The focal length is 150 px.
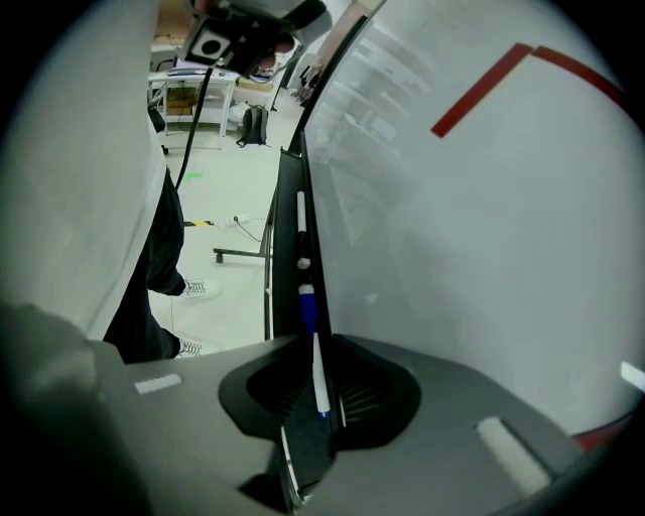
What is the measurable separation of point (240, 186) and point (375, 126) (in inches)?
54.66

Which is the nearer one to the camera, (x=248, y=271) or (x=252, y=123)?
(x=248, y=271)

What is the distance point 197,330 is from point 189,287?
0.800 feet

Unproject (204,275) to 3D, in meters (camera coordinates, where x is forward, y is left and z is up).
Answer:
(0.780, 0.722, -0.112)

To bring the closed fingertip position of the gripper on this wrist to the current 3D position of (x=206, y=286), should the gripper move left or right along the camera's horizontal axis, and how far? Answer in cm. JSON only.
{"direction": "left", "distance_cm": 63.9}

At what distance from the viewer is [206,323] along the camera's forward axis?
686mm

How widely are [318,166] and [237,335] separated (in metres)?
0.93

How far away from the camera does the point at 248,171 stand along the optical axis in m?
1.25

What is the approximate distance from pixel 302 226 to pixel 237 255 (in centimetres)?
92.1

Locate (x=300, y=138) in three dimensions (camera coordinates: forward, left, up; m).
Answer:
(0.298, 0.052, 0.275)

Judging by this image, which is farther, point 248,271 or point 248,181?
point 248,181

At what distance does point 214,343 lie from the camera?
665mm

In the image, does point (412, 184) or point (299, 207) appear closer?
point (412, 184)

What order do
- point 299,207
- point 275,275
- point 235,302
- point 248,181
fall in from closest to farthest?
point 275,275
point 299,207
point 235,302
point 248,181

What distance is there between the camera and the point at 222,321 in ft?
2.40

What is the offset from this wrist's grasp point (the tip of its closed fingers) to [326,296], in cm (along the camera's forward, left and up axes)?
(3.2, -0.9, 1.6)

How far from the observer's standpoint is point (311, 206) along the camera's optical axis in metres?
0.19

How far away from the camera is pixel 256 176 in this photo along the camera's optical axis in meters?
1.27

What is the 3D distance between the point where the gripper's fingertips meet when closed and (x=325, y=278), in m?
0.05

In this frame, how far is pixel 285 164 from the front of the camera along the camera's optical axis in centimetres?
21.6

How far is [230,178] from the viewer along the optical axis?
113.7cm

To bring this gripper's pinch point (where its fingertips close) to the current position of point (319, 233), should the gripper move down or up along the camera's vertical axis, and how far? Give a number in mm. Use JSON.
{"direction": "up", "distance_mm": 80}

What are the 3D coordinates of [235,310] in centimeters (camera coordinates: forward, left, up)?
(78.8, 51.3, -31.3)

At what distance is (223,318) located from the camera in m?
0.74

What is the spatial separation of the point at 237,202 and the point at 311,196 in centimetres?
116.3

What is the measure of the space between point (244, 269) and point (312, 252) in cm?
89.6

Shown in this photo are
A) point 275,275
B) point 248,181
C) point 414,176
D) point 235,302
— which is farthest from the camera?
point 248,181
